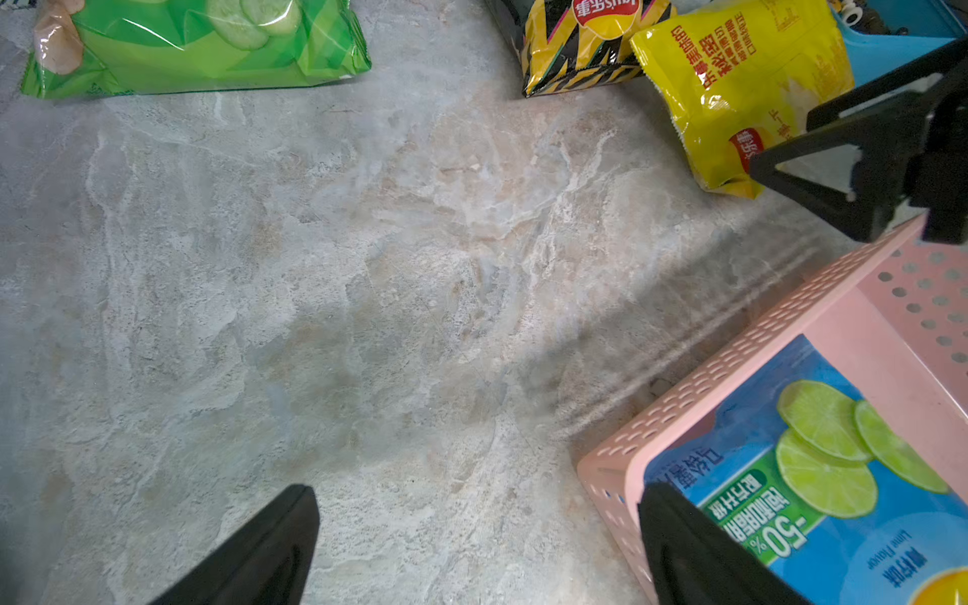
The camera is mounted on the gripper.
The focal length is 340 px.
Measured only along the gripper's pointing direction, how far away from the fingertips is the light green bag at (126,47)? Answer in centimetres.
around 20 cm

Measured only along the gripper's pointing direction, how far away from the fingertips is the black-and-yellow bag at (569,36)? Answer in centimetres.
around 29 cm

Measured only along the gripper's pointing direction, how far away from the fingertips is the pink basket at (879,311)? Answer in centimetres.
around 20 cm

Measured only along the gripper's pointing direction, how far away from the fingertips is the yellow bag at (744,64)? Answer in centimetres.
around 28 cm

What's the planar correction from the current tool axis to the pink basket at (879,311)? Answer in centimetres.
right by 35 cm / down by 5 cm

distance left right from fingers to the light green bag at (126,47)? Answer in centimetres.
left by 22 cm

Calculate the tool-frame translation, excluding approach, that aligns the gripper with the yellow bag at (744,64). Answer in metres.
right by 0.23 m / up by 0.13 m

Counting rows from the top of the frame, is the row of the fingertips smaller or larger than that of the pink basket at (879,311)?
larger

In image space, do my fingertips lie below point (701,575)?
no

